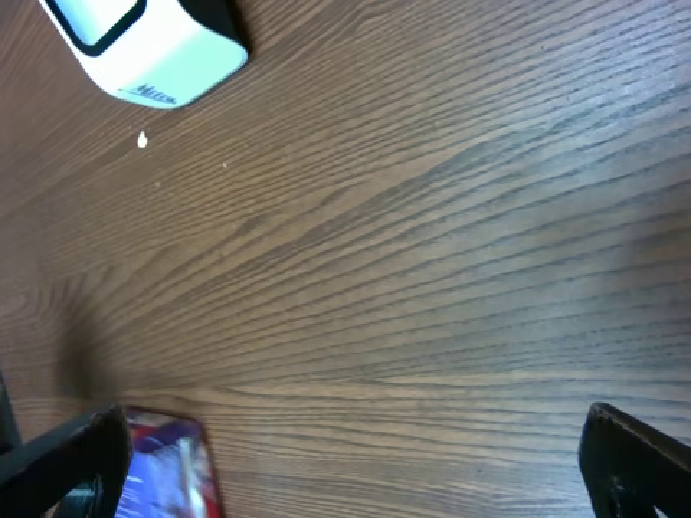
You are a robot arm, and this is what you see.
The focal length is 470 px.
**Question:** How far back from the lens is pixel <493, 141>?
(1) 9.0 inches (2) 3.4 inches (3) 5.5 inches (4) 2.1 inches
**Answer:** 1

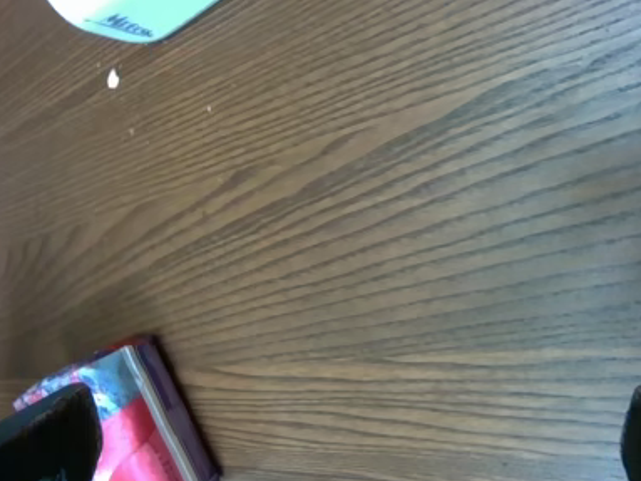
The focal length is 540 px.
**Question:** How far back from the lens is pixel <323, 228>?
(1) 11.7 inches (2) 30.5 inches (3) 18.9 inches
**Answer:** 1

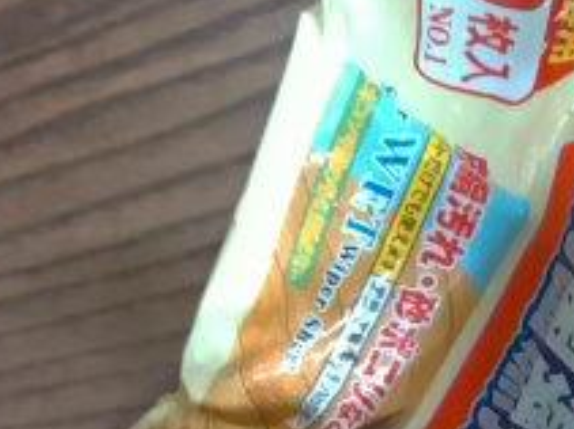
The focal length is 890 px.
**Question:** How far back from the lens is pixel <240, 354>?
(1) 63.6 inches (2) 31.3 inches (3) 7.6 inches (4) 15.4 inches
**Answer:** 3

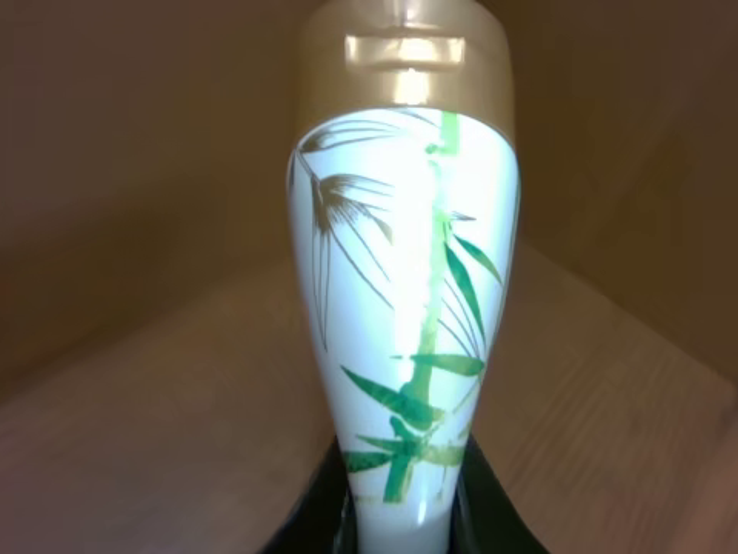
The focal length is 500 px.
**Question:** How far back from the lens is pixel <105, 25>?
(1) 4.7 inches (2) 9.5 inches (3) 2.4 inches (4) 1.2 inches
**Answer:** 2

